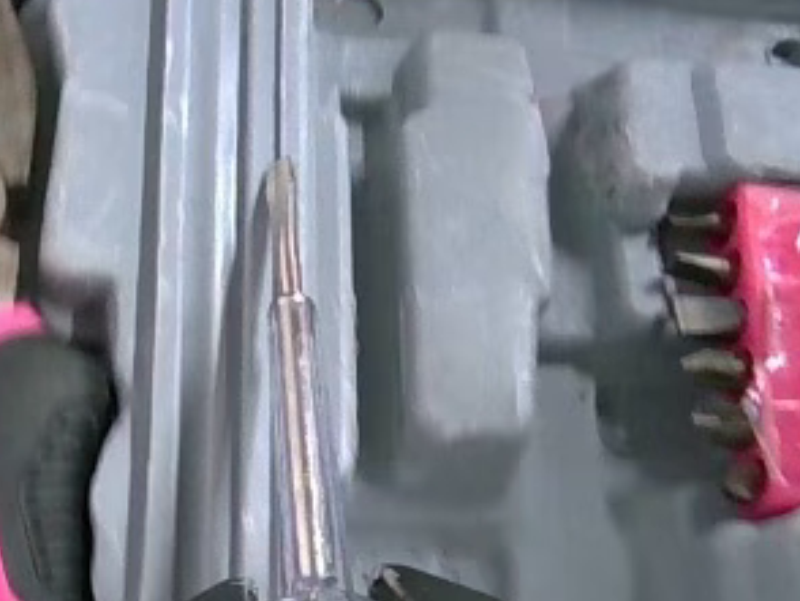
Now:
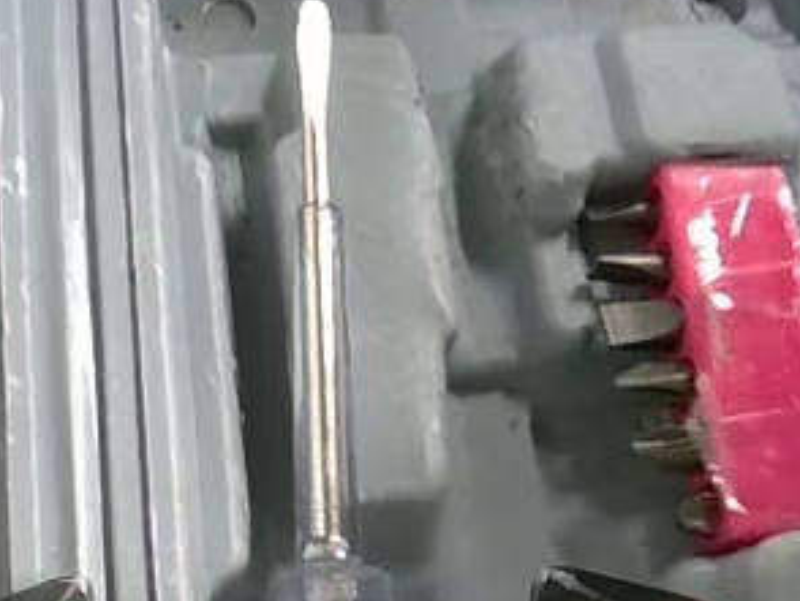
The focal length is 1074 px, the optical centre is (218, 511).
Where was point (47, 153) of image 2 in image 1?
[207, 96]
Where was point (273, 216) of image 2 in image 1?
[397, 181]
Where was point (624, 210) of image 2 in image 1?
[700, 218]
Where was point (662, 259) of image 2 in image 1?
[731, 264]
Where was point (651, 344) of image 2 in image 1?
[714, 335]
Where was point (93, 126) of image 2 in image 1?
[247, 80]
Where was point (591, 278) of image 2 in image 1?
[665, 273]
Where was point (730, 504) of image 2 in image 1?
[774, 476]
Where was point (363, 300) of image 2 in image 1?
[470, 262]
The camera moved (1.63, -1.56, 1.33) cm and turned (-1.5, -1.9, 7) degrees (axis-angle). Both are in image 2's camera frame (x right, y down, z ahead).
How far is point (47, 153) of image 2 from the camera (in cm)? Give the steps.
Same point in image 1: (207, 96)
Lens distortion: small
Without the rotation = (207, 96) rotated by (1.5, 1.9, -7) degrees = (190, 66)
Parallax in x = 190 − 47 = 143 px
Pixels from centre = 190 − 218 = -28 px
Depth = (focal length × move right − pixels from centre × move ahead) / parallax = (1074 × 1.63 − (-28) × 1.33) / 143 = (1750.62 − (-37.24)) / 143 = 1787.86 / 143 = 12.5 cm
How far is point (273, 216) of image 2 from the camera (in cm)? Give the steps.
Same point in image 1: (397, 181)
Lens distortion: small
Without the rotation = (397, 181) rotated by (1.5, 1.9, -7) degrees = (391, 126)
Parallax in x = 391 − 273 = 118 px
Pixels from centre = 391 − 218 = 173 px
Depth = (focal length × move right − pixels from centre × move ahead) / parallax = (1074 × 1.63 − 173 × 1.33) / 118 = (1750.62 − 230.09) / 118 = 1520.53 / 118 = 12.9 cm
